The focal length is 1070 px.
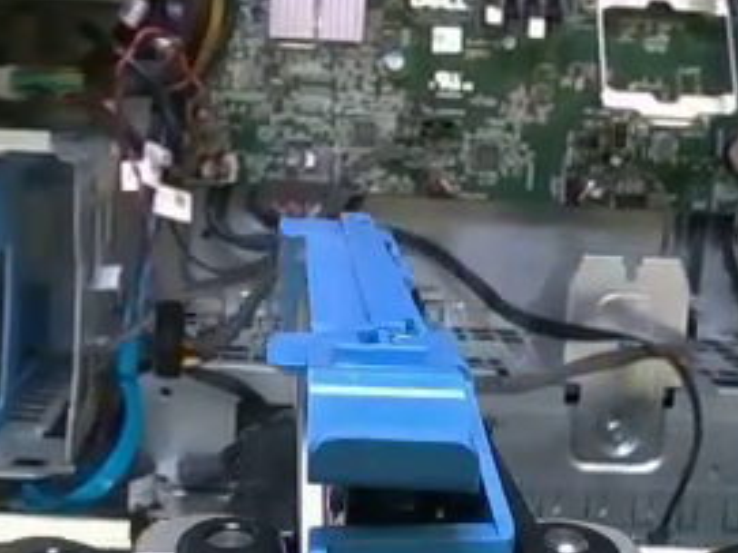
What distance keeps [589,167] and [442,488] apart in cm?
41.6

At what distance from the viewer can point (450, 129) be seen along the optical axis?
502 mm

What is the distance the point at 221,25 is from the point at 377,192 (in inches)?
4.80

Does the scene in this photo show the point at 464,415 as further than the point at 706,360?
No

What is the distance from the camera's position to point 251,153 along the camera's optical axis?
0.498 m

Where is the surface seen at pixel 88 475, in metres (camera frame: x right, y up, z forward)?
(-0.098, -0.069, 0.376)

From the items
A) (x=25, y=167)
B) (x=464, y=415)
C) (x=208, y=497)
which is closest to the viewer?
(x=464, y=415)

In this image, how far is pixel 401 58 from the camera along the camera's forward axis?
0.486 meters

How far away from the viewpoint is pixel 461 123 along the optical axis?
1.650 feet

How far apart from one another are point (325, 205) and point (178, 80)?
10.0 cm

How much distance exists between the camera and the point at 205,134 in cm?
49.1

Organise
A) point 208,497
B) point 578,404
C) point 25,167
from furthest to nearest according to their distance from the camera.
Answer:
point 578,404 > point 208,497 > point 25,167

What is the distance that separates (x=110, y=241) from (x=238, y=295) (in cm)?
10.5

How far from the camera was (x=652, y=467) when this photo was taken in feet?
1.498

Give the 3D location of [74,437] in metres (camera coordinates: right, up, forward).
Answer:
(-0.105, -0.056, 0.382)

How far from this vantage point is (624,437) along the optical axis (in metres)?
0.453

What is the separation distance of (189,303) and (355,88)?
13.0 centimetres

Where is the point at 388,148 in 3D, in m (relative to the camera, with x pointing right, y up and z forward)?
(0.009, 0.061, 0.502)

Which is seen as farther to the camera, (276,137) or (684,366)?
(276,137)

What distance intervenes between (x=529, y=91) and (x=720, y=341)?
0.154m

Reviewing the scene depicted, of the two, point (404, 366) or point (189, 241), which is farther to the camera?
point (189, 241)

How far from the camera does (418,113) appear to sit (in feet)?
1.641

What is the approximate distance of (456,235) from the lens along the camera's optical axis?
1.713ft
